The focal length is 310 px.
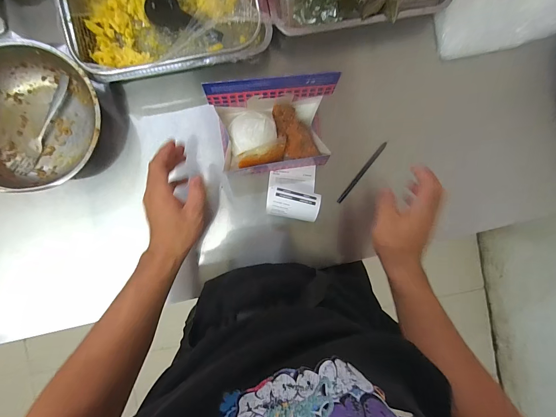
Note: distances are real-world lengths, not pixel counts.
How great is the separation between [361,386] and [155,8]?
0.601m

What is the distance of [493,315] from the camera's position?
4.352ft

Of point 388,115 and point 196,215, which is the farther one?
point 388,115

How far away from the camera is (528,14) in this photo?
1.704 feet

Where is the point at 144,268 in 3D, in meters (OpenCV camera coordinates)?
(-0.172, 0.078, 0.395)

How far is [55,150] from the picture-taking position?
517mm

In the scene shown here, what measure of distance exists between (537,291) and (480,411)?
947 mm

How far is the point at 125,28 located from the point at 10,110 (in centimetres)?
23.5

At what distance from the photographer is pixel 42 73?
0.499 metres

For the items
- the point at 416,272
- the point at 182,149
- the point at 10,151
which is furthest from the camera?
the point at 10,151

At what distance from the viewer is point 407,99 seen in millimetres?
587

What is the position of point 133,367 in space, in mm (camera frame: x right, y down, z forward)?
(-171, 188, 362)

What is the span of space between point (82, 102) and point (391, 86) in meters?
0.551

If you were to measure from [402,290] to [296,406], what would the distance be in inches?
9.97

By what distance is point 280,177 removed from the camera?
53.3 cm

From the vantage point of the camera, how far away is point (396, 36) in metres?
0.554

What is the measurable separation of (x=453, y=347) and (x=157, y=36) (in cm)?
63.9

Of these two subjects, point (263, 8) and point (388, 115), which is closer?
point (263, 8)

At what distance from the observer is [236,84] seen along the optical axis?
0.390m

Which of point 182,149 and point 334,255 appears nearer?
point 182,149

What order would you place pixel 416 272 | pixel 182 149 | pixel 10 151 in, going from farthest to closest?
pixel 10 151, pixel 182 149, pixel 416 272

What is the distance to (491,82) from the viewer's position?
23.21 inches

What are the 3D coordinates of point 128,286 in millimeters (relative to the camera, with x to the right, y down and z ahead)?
(-189, 99, 387)
